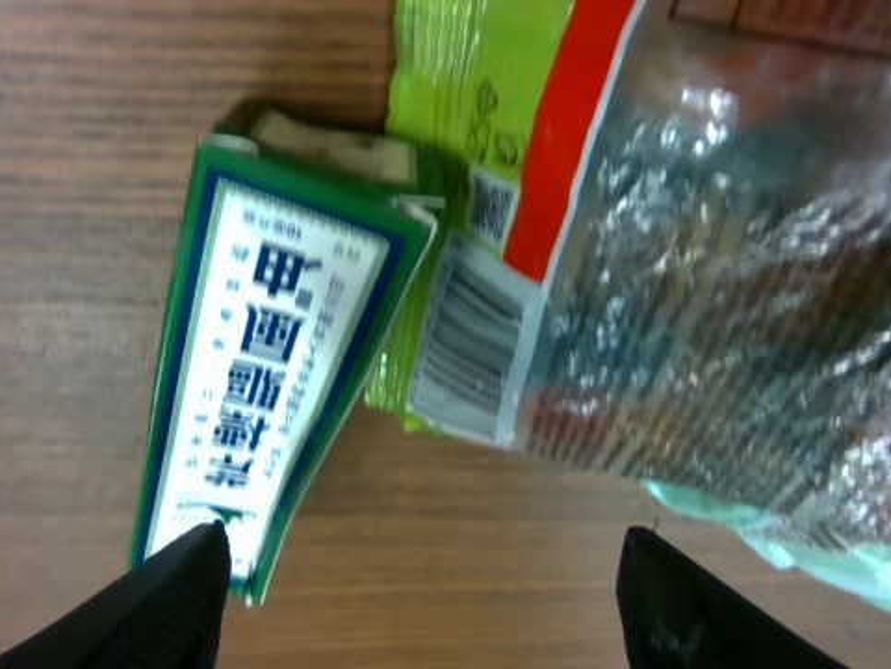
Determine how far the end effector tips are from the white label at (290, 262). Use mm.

49

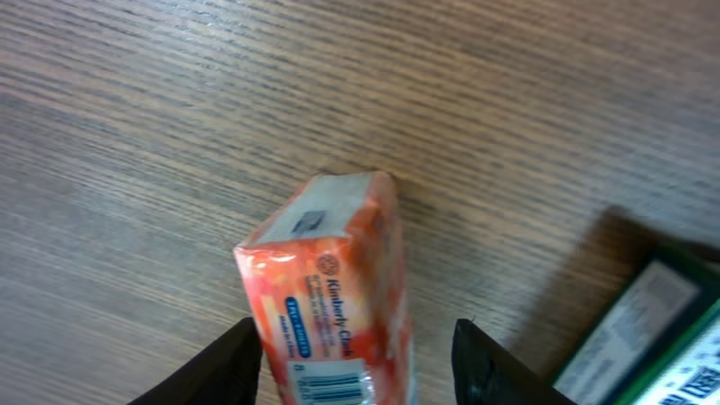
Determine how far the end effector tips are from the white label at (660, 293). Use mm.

87

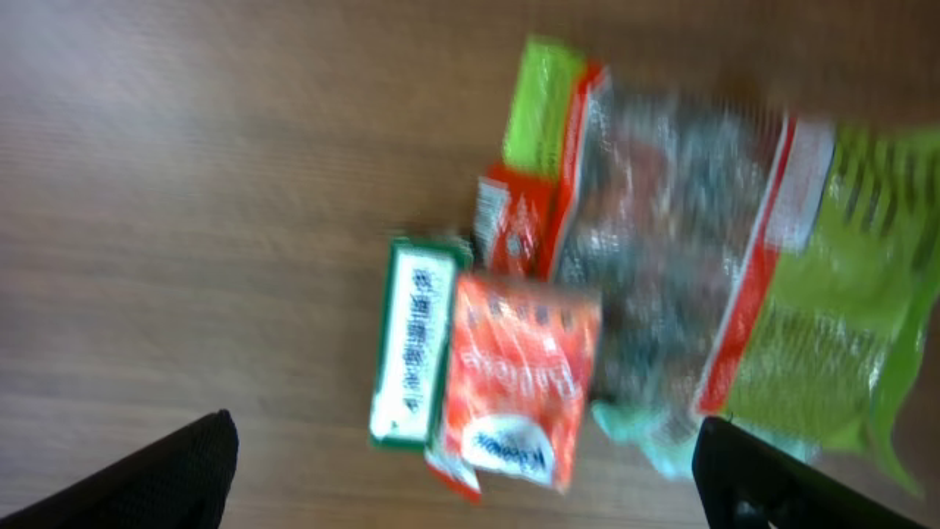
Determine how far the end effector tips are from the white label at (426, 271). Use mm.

101

